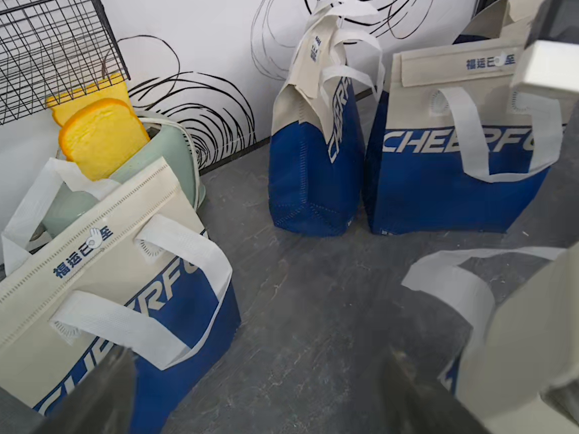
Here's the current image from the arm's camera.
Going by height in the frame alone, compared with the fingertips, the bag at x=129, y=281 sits higher.
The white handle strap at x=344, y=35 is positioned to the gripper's right.
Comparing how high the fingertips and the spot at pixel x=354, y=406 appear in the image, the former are higher.
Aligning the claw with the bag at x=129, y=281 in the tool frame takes 0.116 metres to the left and 0.138 metres down.
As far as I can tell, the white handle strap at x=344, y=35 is 0.445 metres from the camera.
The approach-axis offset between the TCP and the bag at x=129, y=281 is 0.171 metres.
